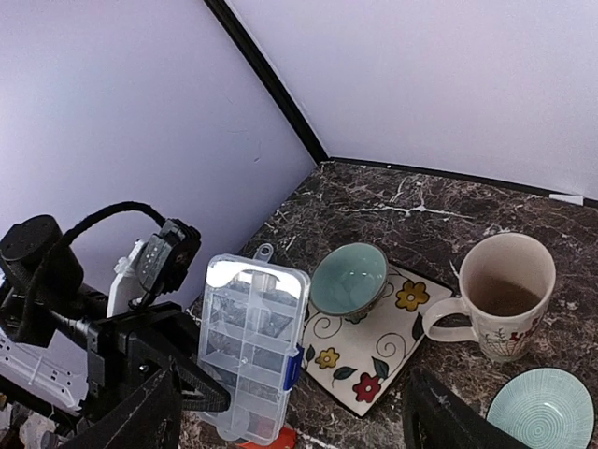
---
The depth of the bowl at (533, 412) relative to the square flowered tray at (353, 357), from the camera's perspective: closer.
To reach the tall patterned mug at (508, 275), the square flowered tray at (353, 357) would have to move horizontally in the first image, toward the right.
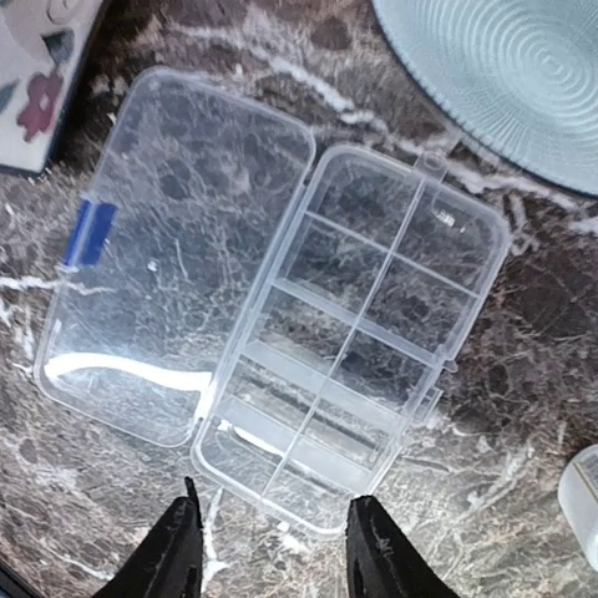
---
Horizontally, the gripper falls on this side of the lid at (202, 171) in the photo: right
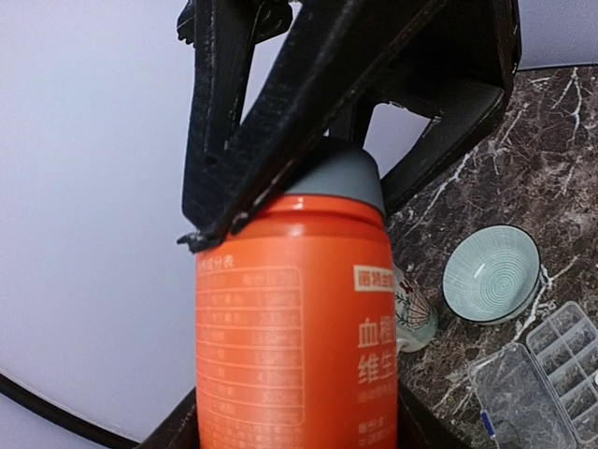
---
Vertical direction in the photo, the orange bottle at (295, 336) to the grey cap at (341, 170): up.
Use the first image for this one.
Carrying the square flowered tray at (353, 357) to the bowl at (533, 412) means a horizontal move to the right in the frame.
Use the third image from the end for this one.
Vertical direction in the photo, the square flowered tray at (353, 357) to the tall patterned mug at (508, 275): up.
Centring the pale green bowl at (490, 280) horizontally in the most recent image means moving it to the left.
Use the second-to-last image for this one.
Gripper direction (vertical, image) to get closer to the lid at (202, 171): up.
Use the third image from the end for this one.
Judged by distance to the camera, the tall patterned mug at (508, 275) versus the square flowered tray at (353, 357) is closer.
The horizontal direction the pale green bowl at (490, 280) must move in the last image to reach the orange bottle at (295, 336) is left.
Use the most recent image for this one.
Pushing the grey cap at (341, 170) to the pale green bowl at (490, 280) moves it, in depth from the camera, farther
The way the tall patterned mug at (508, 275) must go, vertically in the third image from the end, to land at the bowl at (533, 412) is down.
